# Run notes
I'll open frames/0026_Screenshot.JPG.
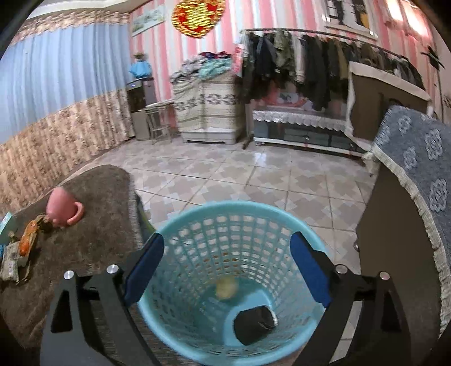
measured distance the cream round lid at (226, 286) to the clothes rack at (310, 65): 1722 mm.
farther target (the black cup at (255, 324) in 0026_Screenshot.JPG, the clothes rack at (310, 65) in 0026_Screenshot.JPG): The clothes rack.
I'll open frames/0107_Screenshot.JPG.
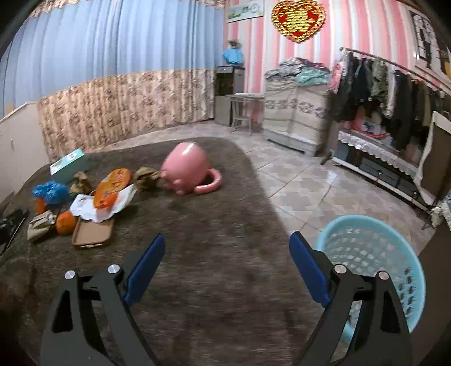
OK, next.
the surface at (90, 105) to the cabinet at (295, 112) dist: 2514 mm.
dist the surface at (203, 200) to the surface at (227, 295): 157 mm.
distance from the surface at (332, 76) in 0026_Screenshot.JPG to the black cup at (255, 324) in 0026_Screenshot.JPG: 1776 mm.
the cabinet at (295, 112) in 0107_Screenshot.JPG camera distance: 1692 mm.
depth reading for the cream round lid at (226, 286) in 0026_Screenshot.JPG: 364 mm.
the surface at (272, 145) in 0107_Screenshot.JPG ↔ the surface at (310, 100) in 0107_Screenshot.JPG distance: 723 mm.
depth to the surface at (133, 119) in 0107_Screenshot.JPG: 2118 mm.
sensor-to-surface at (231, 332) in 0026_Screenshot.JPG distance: 275 mm.
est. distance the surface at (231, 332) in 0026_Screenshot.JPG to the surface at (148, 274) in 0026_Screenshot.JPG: 337 mm.
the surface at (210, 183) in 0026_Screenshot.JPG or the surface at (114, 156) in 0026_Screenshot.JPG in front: The surface at (210, 183) in 0026_Screenshot.JPG.
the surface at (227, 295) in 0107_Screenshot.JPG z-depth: 149 mm.
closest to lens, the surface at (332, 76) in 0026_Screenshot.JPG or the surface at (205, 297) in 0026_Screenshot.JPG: The surface at (205, 297) in 0026_Screenshot.JPG.
